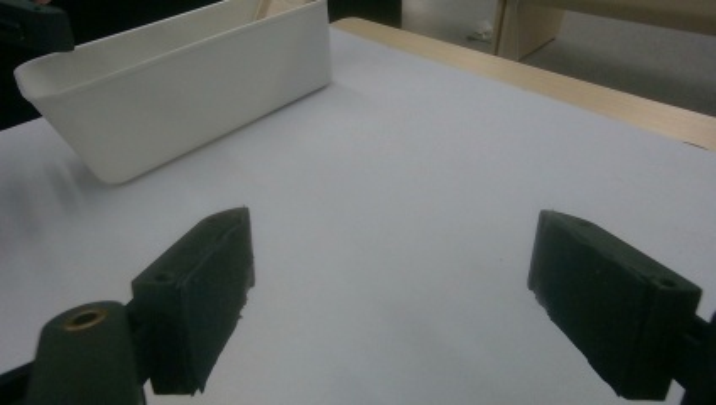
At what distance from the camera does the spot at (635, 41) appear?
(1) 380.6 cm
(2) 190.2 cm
2
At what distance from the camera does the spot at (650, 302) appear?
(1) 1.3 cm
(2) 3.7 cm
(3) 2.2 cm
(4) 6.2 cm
4
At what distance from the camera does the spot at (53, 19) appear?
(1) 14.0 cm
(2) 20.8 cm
2
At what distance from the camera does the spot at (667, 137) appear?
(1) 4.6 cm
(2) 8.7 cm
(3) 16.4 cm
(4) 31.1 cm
4
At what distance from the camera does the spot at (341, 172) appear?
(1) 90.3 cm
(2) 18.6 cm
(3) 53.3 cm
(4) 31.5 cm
4
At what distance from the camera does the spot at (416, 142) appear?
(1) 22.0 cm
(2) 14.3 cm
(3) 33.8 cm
3
